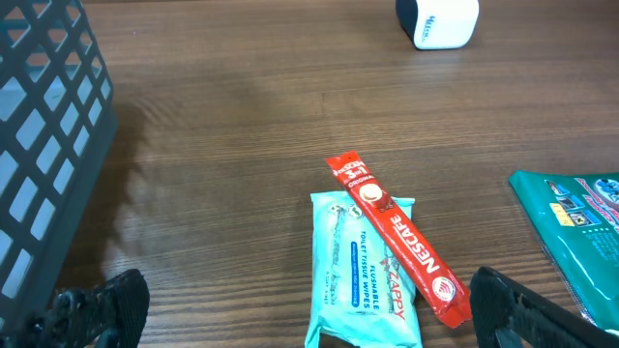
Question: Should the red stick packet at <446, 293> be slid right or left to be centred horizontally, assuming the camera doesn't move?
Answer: left

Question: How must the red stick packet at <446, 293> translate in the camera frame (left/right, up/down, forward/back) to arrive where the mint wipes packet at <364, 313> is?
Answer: 5.4 cm left / 0.8 cm down / 1.0 cm back

